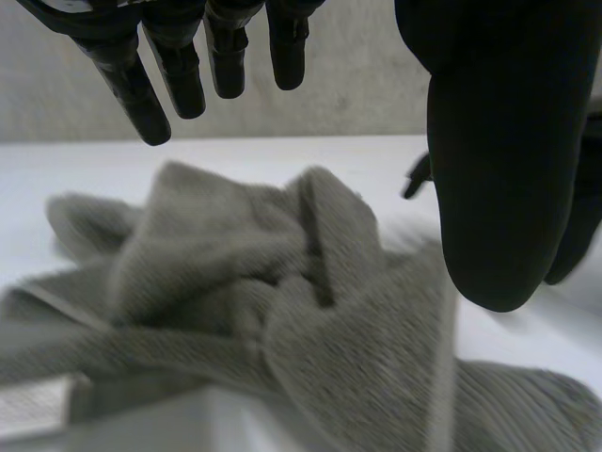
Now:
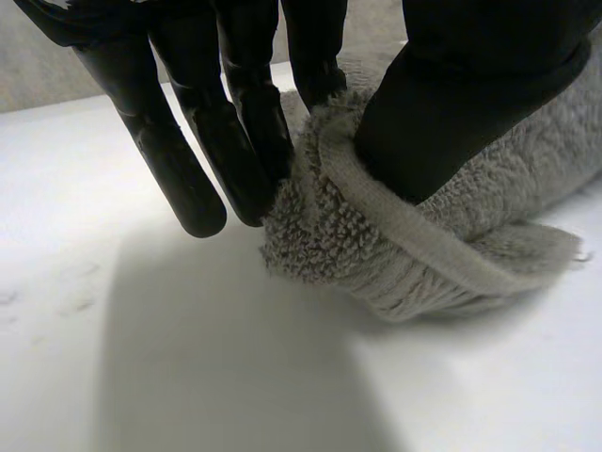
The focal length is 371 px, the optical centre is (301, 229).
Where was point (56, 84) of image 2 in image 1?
[25, 127]
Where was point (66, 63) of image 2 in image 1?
[38, 111]
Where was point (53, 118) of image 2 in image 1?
[14, 163]
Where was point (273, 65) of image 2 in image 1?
[228, 140]
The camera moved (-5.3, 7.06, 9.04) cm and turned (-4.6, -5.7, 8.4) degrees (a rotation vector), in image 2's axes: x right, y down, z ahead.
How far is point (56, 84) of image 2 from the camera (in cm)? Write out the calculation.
Same point in image 1: (25, 127)
Lens distortion: small
Without the rotation = (25, 127) rotated by (4.6, 5.7, -8.4) degrees = (61, 140)
Parallax in y = 140 - 84 = 56 px
Pixels from centre = 140 - 229 = -89 px
Depth = (focal length * move down - pixels from centre * move ahead) / parallax = (371 * 7.06 - (-89) * 9.04) / 56 = (2619.26 - (-804.56)) / 56 = 3423.82 / 56 = 61.1 cm
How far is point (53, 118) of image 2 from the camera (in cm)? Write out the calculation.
Same point in image 1: (14, 163)
Lens distortion: small
Without the rotation = (14, 163) rotated by (4.6, 5.7, -8.4) degrees = (58, 176)
Parallax in y = 176 - 118 = 58 px
Pixels from centre = 176 - 229 = -53 px
Depth = (focal length * move down - pixels from centre * move ahead) / parallax = (371 * 7.06 - (-53) * 9.04) / 58 = (2619.26 - (-479.12)) / 58 = 3098.38 / 58 = 53.4 cm
